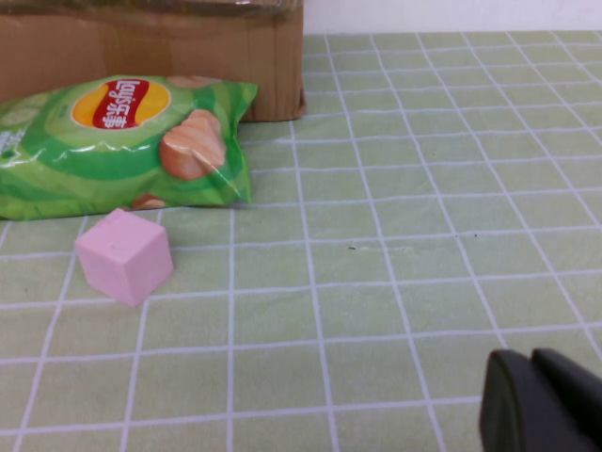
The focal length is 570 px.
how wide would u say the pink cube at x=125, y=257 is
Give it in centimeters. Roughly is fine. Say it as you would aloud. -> Five centimetres
